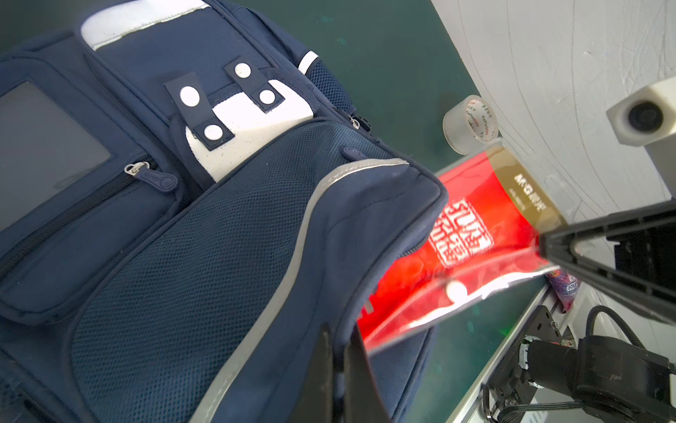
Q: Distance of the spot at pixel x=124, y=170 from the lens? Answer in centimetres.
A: roughly 16.9 centimeters
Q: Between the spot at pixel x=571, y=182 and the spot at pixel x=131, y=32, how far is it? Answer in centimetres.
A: roughly 72.9 centimeters
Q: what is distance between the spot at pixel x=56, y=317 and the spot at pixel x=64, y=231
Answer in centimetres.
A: roughly 5.3 centimeters
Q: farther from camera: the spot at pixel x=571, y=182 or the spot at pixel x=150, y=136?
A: the spot at pixel x=571, y=182
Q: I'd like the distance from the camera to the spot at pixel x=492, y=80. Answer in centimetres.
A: roughly 52.6 centimeters
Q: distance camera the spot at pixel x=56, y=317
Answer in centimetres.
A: roughly 14.7 centimeters
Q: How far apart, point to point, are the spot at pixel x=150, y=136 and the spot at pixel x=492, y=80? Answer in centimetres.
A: roughly 63.8 centimeters
